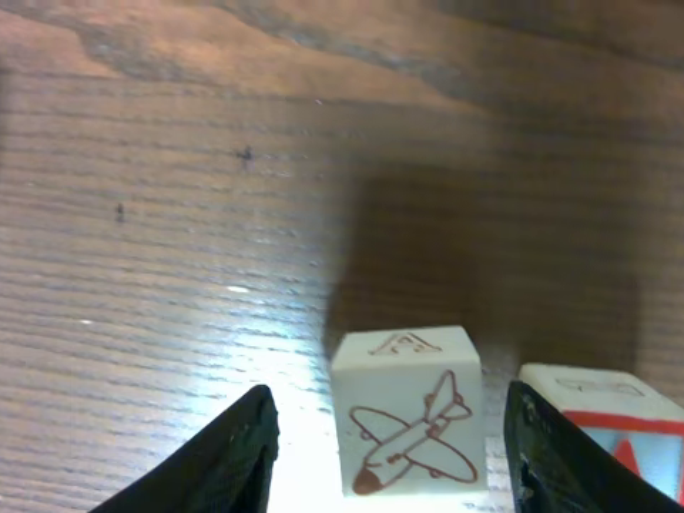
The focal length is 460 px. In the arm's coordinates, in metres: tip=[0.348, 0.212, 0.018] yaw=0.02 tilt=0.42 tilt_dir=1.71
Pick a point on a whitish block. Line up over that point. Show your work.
Whitish block: pixel (403, 429)
Spot straight below the gripper: (380, 424)
Error right in the image ≈ 0.005 m
Error up in the image ≈ 0.000 m
Image right, in the arm's axes = (cos(yaw), sin(yaw)) = (cos(0.02), sin(0.02)) = (1.000, 0.020)
Image up, in the arm's axes = (-sin(yaw), cos(yaw)) = (-0.020, 1.000)
Move = error right × image right + error up × image up = 0.005 × (1.000, 0.020) + 0.000 × (-0.020, 1.000) = (0.005, 0.000) m
New position = tip + move = (0.348, 0.212) + (0.005, 0.000) = (0.353, 0.212) m
Length of the move = √(0.005² + 0.000²) = 0.005 m
Lined up before the move (within 0.02 m)? 0.005 < 0.02, so yes
